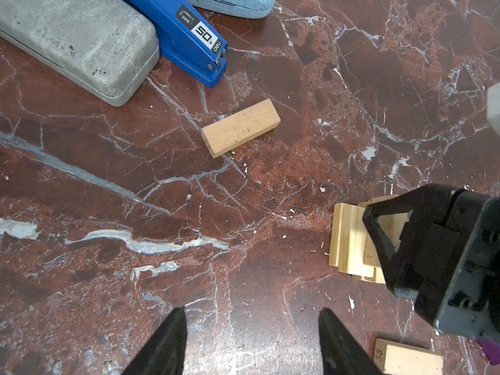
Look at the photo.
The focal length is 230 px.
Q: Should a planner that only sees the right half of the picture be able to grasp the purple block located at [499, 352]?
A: yes
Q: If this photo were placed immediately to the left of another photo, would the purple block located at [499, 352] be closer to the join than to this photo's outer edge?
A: yes
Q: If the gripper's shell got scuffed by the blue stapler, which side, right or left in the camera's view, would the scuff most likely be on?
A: left
